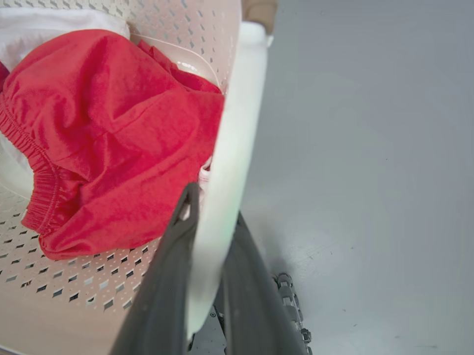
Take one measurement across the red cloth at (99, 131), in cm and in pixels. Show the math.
Actual size ≈ 18.7 cm
Edge pixels: (82, 30), (119, 247)
Size in the image = √((119 − 82)² + (247 − 30)²) = 220 px
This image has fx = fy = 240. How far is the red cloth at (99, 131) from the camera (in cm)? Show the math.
Depth = focal length × actual size / size in the image = 240 × 18.7 / 220 = 20.4 cm
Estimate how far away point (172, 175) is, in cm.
18.5
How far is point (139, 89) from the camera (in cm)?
19.8
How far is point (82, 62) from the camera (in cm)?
20.0
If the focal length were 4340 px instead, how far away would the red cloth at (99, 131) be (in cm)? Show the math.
Depth = focal length × actual size / size in the image = 4340 × 18.7 / 220 = 368.9 cm
